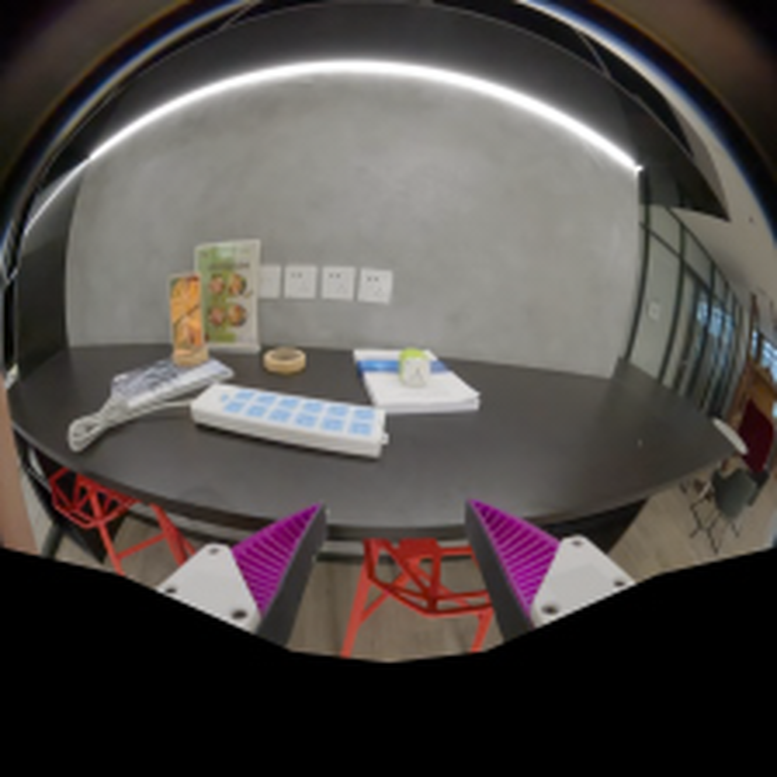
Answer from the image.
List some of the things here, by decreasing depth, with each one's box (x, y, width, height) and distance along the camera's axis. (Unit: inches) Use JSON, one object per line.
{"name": "white wall socket", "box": [357, 267, 35, 38], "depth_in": 31.0}
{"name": "white wall socket", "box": [323, 267, 34, 35], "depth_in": 30.4}
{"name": "white wall socket", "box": [284, 264, 35, 34], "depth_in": 30.1}
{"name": "white wall socket", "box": [260, 264, 21, 34], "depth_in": 29.4}
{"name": "tape roll", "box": [264, 347, 41, 28], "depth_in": 29.1}
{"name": "green menu sign", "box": [194, 239, 66, 115], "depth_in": 27.0}
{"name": "white paper stack", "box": [354, 350, 125, 63], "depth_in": 24.1}
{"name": "orange sign card", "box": [170, 274, 38, 90], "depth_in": 22.1}
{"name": "white power strip", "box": [191, 385, 197, 73], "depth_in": 17.5}

